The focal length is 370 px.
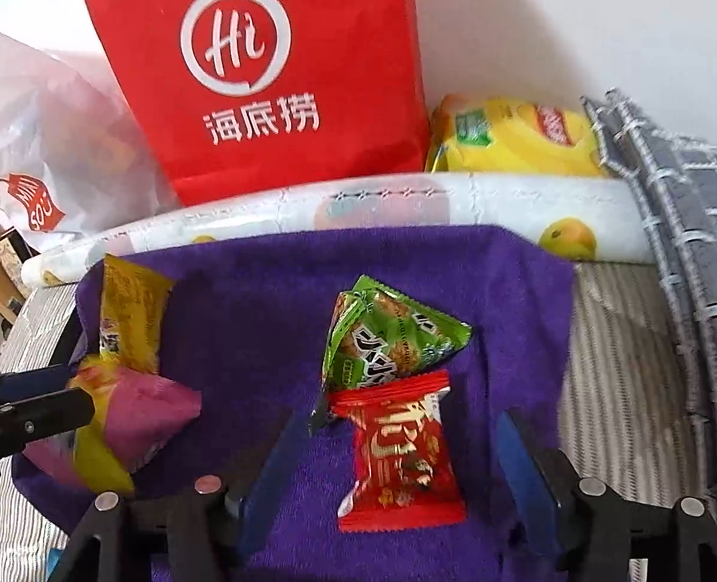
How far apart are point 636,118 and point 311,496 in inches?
11.66

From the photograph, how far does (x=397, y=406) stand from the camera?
0.154 m

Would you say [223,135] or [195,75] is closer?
[195,75]

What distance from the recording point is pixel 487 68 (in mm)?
288

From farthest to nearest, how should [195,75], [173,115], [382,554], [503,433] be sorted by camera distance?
[173,115] > [195,75] > [382,554] > [503,433]

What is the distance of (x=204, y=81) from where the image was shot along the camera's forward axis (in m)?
0.217

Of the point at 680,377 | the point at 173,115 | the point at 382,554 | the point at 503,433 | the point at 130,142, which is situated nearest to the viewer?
the point at 503,433

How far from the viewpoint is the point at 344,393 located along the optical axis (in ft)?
0.536

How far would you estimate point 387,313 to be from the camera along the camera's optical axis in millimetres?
169

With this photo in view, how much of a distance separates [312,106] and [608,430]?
10.41 inches

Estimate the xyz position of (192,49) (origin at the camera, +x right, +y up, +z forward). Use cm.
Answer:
(-11.9, 16.8, 19.6)

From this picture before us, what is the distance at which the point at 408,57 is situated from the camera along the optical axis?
18.8 centimetres

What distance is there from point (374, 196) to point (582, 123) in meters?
0.206

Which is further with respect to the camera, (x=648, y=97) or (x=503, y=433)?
(x=648, y=97)

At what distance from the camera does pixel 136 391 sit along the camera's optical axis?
176 mm

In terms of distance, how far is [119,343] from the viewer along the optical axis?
0.686 ft

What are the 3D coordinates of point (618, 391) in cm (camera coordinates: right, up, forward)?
(14.3, -5.4, 16.1)

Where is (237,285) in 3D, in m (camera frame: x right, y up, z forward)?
(-0.086, 0.005, 0.251)

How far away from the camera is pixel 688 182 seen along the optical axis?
14.9 centimetres

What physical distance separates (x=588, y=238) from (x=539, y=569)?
0.189 m

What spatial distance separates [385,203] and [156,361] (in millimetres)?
183

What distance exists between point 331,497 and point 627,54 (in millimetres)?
436
